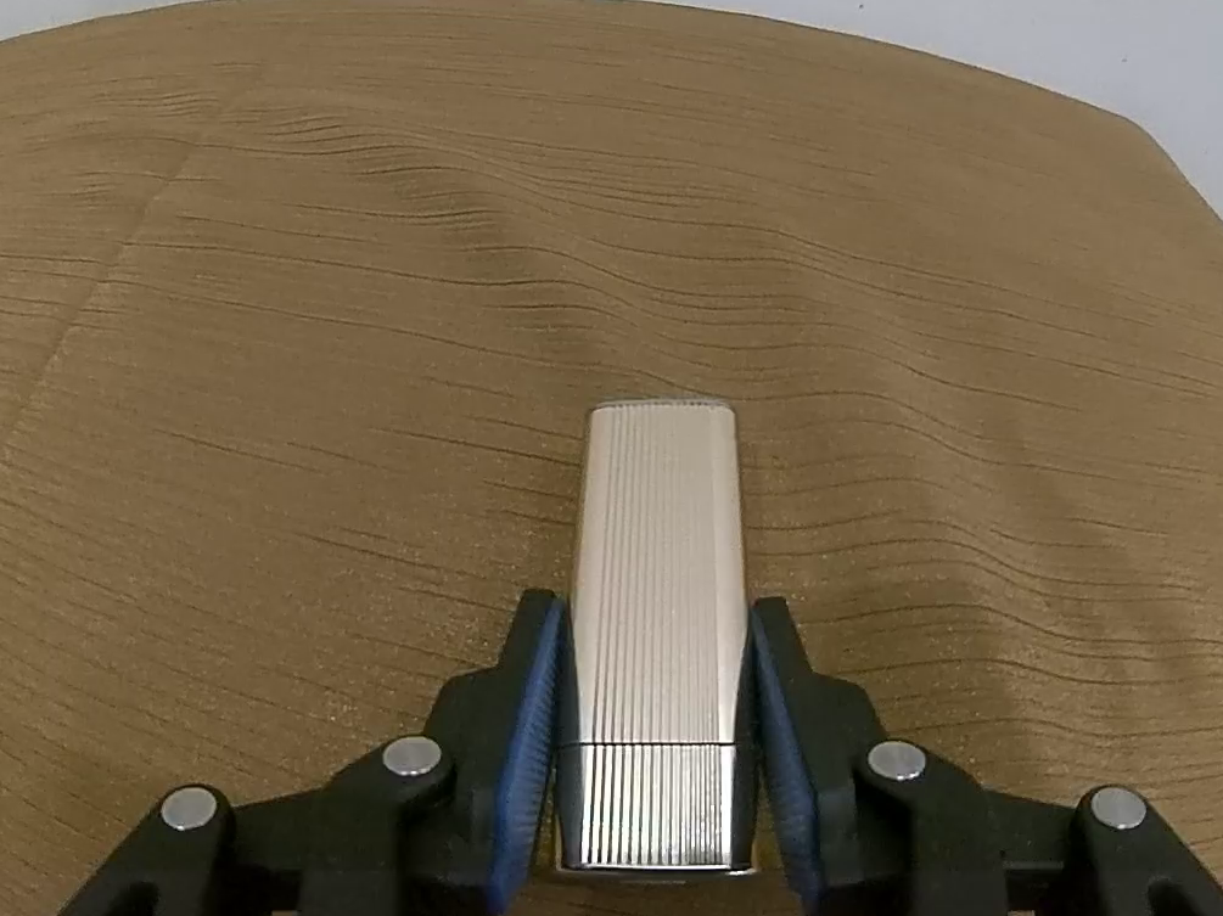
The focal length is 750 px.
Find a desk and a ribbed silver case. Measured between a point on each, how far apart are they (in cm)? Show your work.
Desk: pixel (177, 430), depth ≈ 15.7 cm
Ribbed silver case: pixel (660, 612), depth ≈ 10.7 cm
Difference across the image ≈ 12.2 cm
Depth difference = 15.7 - 10.7 = 5.0 cm
Total distance = sqrt(difference across the image^2 + depth difference^2) = sqrt(12.2^2 + 5.0^2) = 13.2 cm
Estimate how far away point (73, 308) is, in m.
0.178
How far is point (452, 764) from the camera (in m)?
0.074
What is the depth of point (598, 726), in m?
0.095
